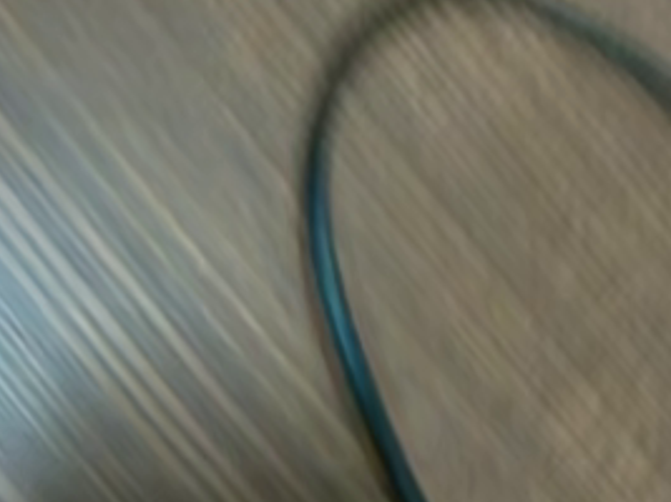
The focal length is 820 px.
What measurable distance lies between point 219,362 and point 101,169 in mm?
31

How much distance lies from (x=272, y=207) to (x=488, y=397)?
0.045 m

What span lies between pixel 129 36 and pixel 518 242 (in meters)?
0.070

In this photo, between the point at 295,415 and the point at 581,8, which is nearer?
the point at 295,415

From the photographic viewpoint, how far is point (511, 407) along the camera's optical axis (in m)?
0.128

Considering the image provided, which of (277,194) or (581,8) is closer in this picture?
(277,194)

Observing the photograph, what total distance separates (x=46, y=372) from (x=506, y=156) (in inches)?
3.21

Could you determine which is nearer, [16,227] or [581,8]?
[16,227]

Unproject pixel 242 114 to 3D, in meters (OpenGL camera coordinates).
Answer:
(-0.014, 0.020, -0.124)

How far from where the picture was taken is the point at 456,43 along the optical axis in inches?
5.60

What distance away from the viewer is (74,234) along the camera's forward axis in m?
0.110

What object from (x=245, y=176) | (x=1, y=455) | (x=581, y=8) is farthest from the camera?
(x=581, y=8)

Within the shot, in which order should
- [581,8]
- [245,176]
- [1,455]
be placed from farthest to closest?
[581,8]
[245,176]
[1,455]

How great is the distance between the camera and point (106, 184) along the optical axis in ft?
0.372

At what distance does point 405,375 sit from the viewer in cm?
12.3

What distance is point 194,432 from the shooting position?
4.29 inches

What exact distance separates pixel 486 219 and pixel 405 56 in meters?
0.031

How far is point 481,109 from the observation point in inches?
5.54

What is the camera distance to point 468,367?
0.127 m

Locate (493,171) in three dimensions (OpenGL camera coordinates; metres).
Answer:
(0.027, 0.013, -0.138)

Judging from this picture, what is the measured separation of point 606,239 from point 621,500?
0.148 ft

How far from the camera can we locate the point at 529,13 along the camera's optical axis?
0.494 ft

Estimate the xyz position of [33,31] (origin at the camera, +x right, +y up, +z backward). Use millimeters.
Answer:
(-42, 30, -115)
